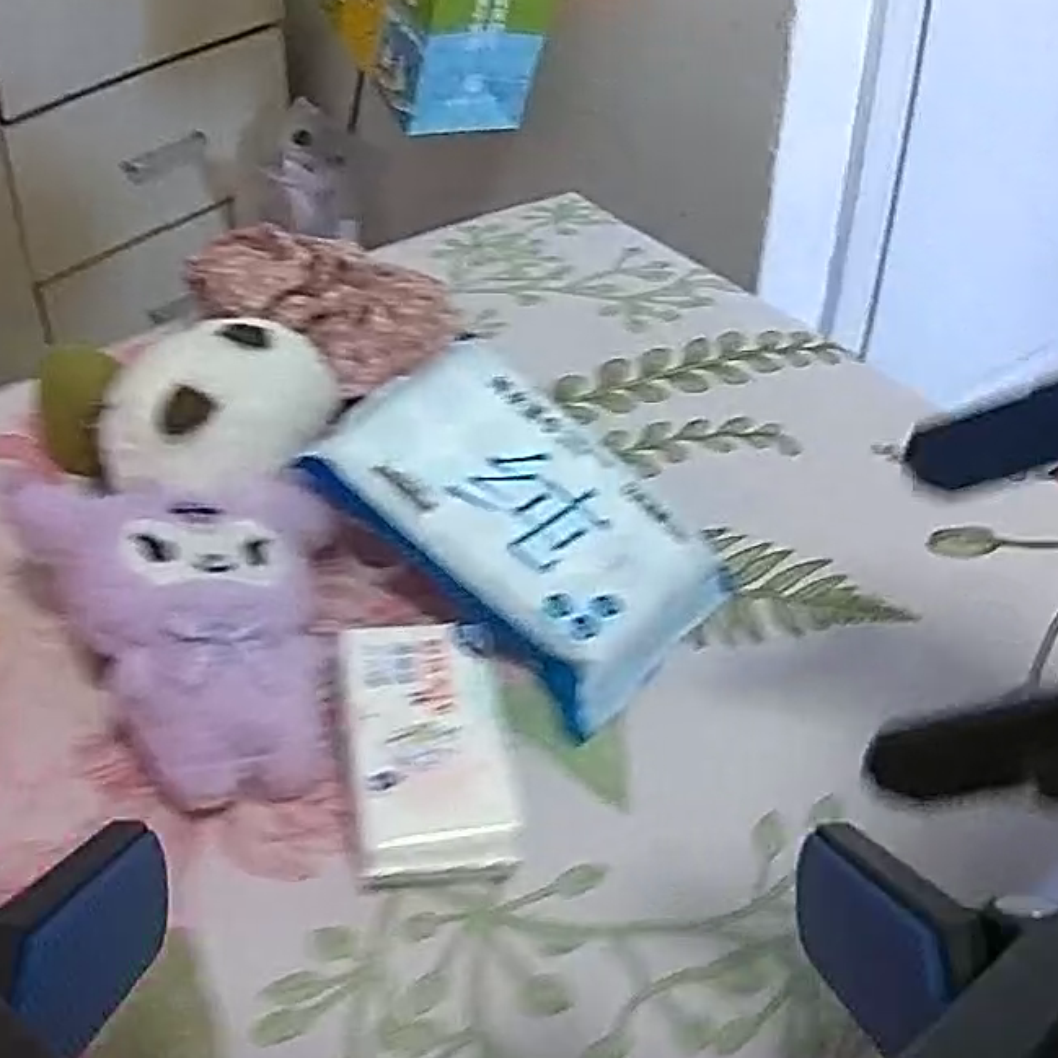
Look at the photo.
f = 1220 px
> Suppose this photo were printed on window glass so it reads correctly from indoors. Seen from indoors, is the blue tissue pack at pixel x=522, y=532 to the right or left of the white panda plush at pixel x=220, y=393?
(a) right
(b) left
(a)
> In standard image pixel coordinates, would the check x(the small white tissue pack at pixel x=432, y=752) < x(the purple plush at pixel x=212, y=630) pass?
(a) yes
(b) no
(b)
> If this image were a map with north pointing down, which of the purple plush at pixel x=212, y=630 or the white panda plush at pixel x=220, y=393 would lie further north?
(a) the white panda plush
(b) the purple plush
(b)
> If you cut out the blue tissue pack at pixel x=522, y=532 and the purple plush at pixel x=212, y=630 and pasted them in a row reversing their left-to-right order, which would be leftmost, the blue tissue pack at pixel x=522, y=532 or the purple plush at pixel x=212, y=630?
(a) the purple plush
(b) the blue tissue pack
(b)
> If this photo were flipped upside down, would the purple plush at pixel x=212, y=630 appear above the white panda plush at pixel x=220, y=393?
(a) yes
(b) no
(a)
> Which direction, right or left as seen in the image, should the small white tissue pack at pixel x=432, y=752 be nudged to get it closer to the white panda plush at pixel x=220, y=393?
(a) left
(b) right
(a)
